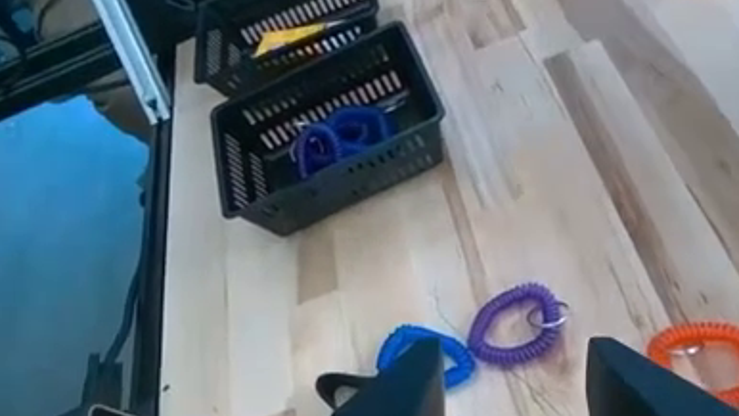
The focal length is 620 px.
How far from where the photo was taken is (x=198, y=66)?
0.530m

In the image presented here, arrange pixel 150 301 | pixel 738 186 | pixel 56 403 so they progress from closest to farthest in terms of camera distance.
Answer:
pixel 738 186
pixel 150 301
pixel 56 403

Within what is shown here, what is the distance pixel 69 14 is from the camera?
132.3 centimetres

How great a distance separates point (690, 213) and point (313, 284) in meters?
0.244

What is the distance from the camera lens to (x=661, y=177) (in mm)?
362

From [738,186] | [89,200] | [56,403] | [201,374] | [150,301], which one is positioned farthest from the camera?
[89,200]

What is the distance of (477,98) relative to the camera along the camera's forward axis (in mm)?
464

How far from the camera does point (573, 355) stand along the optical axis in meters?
0.322

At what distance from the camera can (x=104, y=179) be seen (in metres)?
2.131

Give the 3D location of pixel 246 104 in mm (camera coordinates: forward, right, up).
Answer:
(485, -88, 75)

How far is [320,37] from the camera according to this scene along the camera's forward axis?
0.503m

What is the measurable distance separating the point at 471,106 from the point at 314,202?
13.6 centimetres

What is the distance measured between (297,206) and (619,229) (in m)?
0.211

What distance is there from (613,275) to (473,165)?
0.427ft

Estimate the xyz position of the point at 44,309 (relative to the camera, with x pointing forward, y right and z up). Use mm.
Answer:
(1873, -896, -290)

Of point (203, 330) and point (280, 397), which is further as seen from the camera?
point (203, 330)

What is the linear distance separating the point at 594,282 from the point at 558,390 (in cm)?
6.7

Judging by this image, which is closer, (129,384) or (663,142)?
(663,142)

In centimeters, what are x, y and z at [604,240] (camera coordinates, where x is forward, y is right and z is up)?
(35.4, 14.0, -1.9)

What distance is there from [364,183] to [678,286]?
213mm

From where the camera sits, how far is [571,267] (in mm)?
353

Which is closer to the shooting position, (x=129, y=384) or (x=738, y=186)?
(x=738, y=186)

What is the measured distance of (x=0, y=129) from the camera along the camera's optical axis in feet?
8.552
